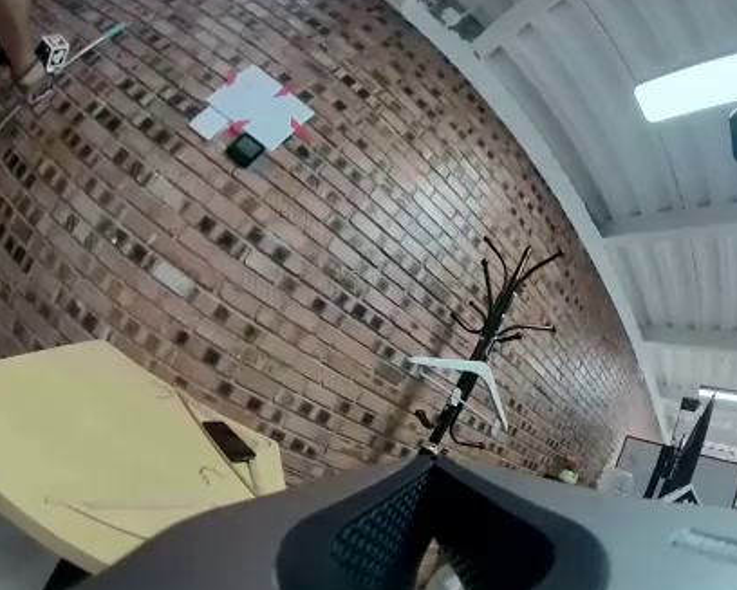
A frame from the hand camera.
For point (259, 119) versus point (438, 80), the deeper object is point (438, 80).
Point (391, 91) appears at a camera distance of 966 mm.
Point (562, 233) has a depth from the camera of 1323 mm.
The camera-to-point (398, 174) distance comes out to 963 mm.
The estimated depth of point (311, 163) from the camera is 860 mm.
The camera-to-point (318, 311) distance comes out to 851 mm.
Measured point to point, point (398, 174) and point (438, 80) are 568 mm apart.
